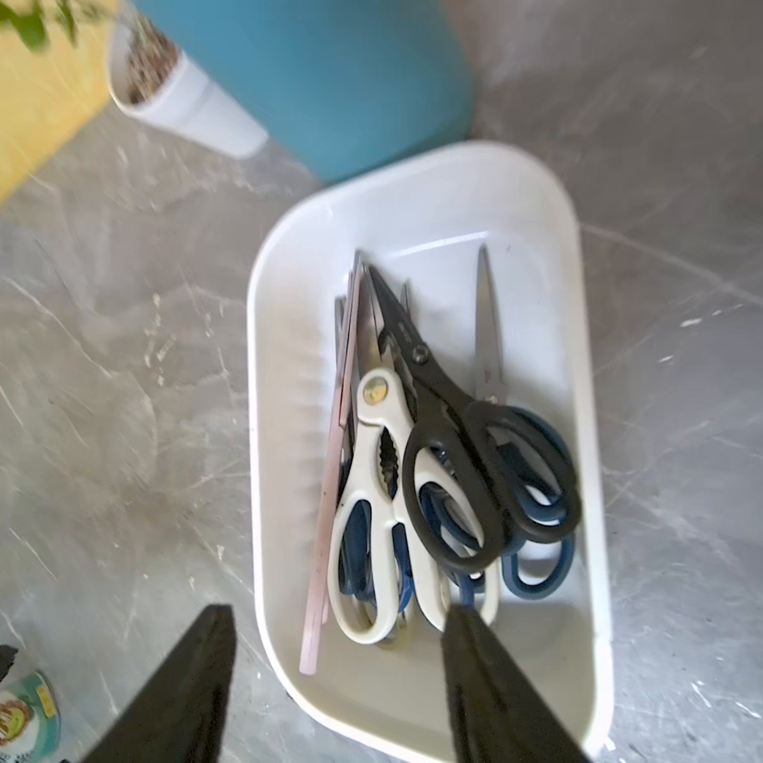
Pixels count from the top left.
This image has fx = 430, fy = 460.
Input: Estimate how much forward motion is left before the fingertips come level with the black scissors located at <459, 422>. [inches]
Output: 4.3 in
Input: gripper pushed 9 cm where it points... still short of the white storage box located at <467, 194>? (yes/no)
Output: yes
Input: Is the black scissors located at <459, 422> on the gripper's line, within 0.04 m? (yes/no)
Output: no
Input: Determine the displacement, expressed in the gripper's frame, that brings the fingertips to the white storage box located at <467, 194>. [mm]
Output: right 64 mm; up 72 mm; forward 153 mm
